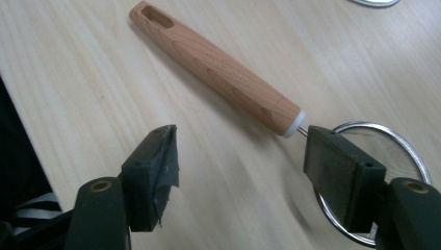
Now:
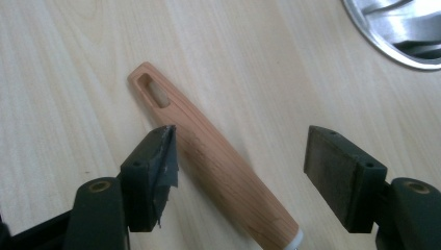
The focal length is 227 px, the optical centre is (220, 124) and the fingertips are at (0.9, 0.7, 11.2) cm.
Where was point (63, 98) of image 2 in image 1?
[71, 36]
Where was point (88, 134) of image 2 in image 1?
[99, 66]
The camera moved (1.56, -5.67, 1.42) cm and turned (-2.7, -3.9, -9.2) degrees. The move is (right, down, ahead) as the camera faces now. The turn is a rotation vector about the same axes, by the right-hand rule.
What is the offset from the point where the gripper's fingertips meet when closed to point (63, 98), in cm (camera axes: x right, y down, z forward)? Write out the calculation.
In image 1: (71, 36)
Lens distortion: small
Corrected for the turn = (71, 36) rotated by (2.7, 3.9, 9.2) degrees = (105, 6)
Parallax in y = 6 - 98 = -92 px
Pixels from centre = 6 - 124 = -118 px
Depth = (focal length × move down - pixels from centre × move ahead) / parallax = (227 × (-5.67) - (-118) × 1.42) / (-92) = (-1287.09 - (-167.56)) / (-92) = -1119.53 / (-92) = 12.2 cm
Right of the camera = (x - centre x) × depth / focal length = (63 - 220) × 12.2 / 227 = -8.4 cm
Down from the camera = (y - centre y) × depth / focal length = (98 - 124) × 12.2 / 227 = -1.4 cm
Offset = (right, down, depth) - fingertips = (-8.4, -1.4, 12.2) - (0.9, 0.7, 11.2) = (-9.3, -2.1, 1.0) cm
Would closing now pinch that exact spot? no
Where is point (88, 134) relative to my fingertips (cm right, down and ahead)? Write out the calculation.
In image 1: (99, 66)
Lens distortion: small
Corrected for the turn = (99, 66) rotated by (2.7, 3.9, 9.2) degrees = (128, 39)
Parallax in y = 39 - 134 = -95 px
Pixels from centre = 39 - 124 = -85 px
Depth = (focal length × move down - pixels from centre × move ahead) / parallax = (227 × (-5.67) - (-85) × 1.42) / (-95) = (-1287.09 - (-120.7)) / (-95) = -1166.39 / (-95) = 12.3 cm
Right of the camera = (x - centre x) × depth / focal length = (88 - 220) × 12.3 / 227 = -7.2 cm
Down from the camera = (y - centre y) × depth / focal length = (134 - 124) × 12.3 / 227 = 0.5 cm
Offset = (right, down, depth) - fingertips = (-7.2, 0.5, 12.3) - (0.9, 0.7, 11.2) = (-8.1, -0.2, 1.1) cm
Would closing now pinch that exact spot? no
